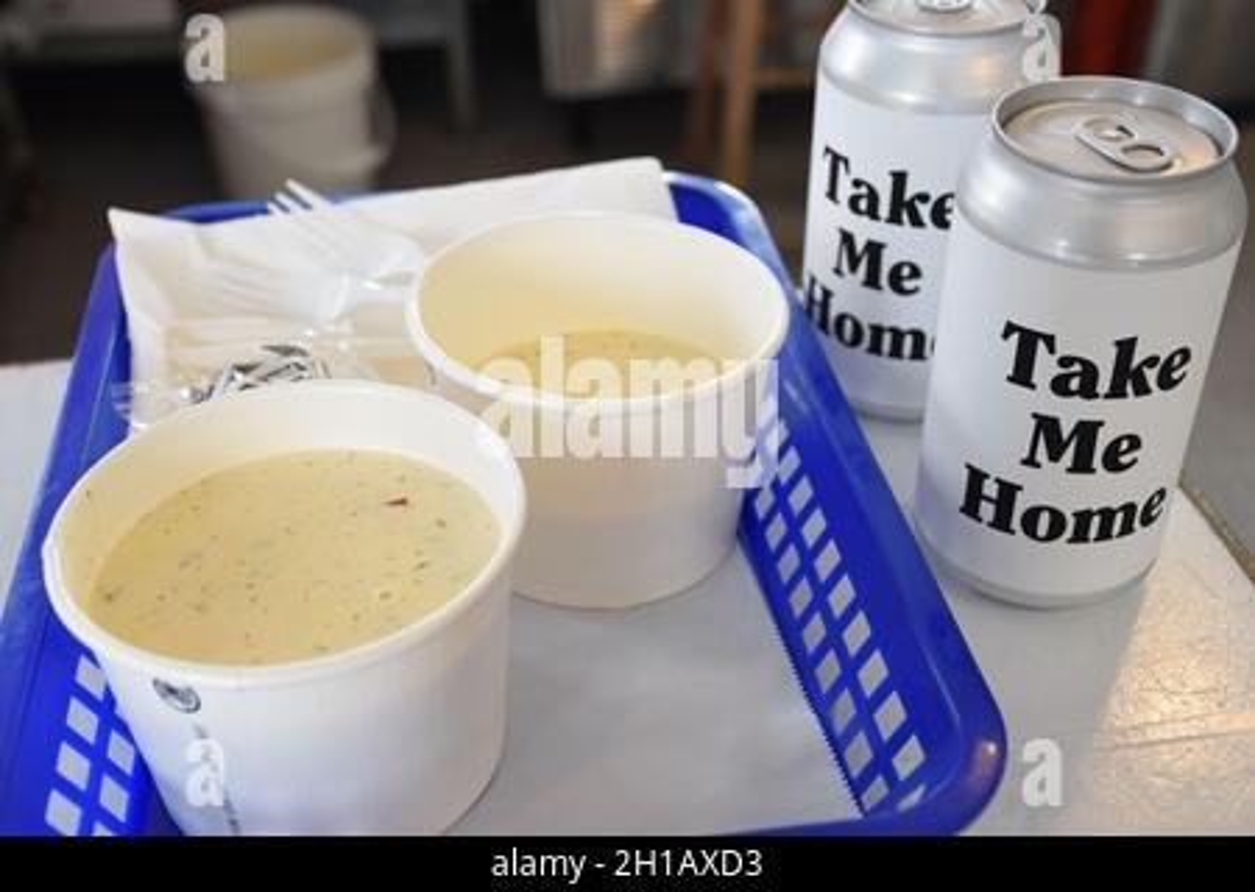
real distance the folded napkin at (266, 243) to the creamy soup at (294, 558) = 172 millimeters
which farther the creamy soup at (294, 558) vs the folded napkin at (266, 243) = the folded napkin
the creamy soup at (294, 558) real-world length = 94 millimeters
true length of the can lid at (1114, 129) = 53 millimeters
